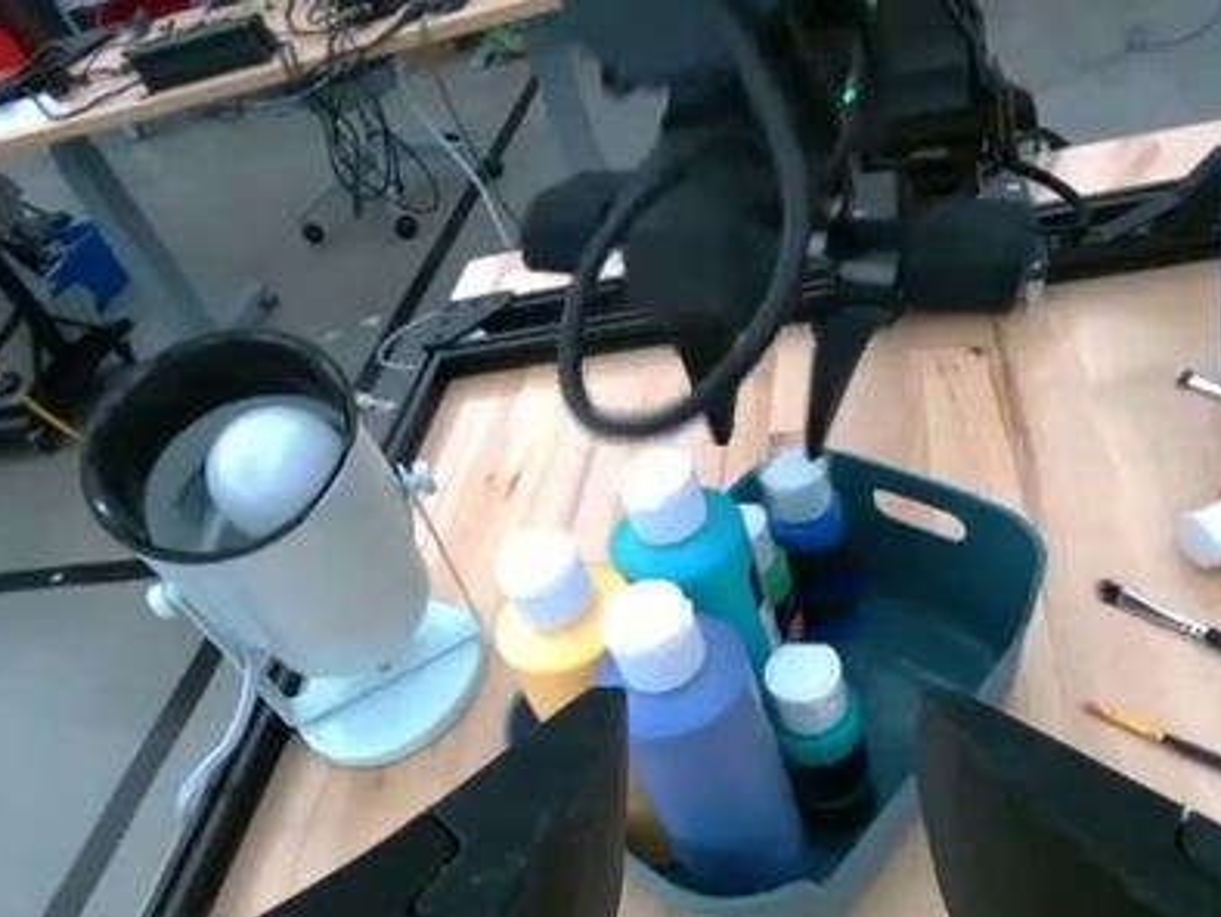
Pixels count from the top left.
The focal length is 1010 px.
Prompt: Does the white cap located at <655, 639> measure over 10 millimeters across?
Response: Yes.

Prompt: Is the pale round cap located at <537, 571> under 67 millimeters wide?
Response: Yes.

Prompt: For the pale round cap located at <537, 571> to reach the location of the white cap located at <655, 639>, what distances along the camera's left/right, up/down and forward/back are needed?
Response: 39 millimeters right, 20 millimeters down and 27 millimeters back.

